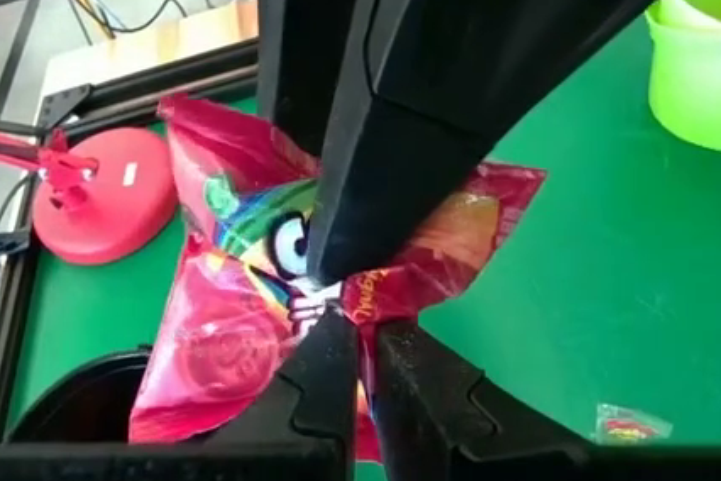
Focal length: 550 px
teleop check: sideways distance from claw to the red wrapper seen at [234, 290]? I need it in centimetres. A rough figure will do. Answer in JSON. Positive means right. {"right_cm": -3}
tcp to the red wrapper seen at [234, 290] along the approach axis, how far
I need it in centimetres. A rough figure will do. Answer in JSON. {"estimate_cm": 1}
